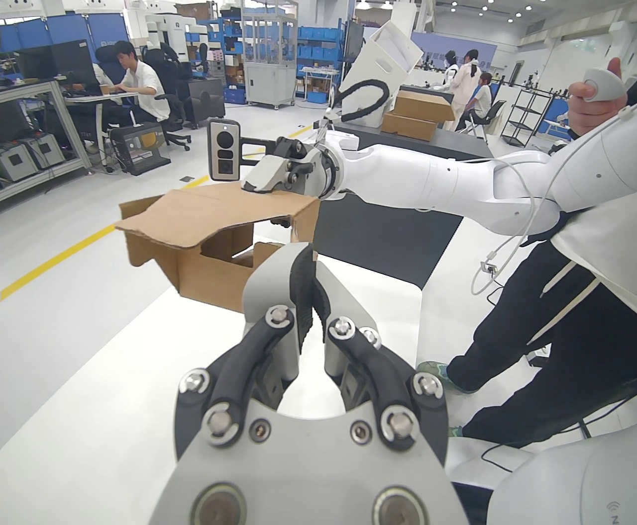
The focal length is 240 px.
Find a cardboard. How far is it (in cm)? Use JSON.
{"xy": [197, 232], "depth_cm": 12.4}
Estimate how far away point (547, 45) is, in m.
4.57
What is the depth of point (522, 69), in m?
4.93
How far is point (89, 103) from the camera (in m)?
2.16
